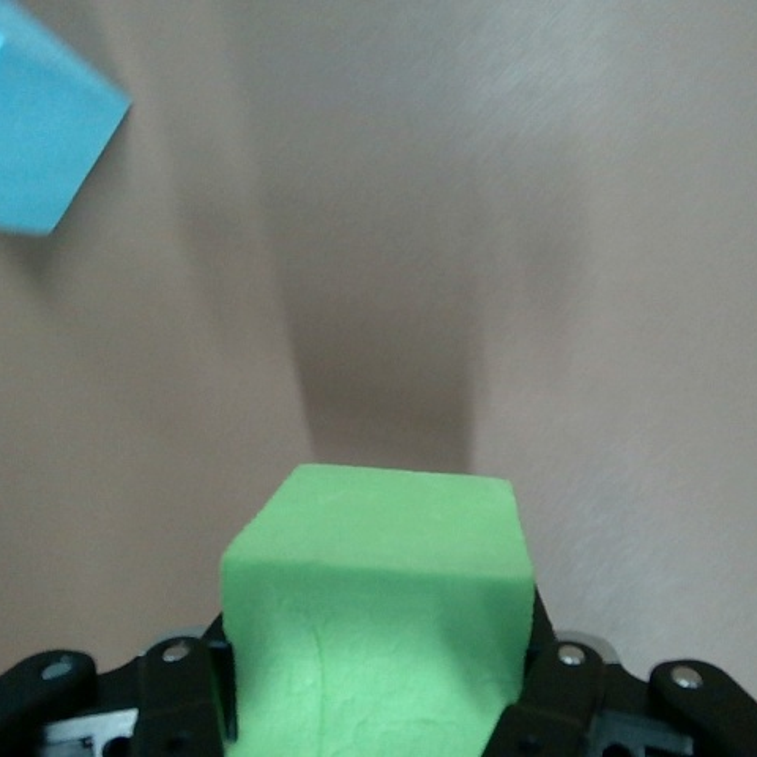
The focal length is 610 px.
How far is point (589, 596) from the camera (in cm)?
24.0
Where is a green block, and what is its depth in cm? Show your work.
Position in the image: (379, 587)
Endpoints: (224, 611), (530, 611)
Span in the image = 530 - 224 = 306 px
Physical span ≈ 5.9 cm
Distance = focal length · physical span / span in the image = 610 · 5.9 / 306 = 11.8 cm
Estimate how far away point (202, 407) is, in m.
0.246
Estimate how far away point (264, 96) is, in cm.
22.1
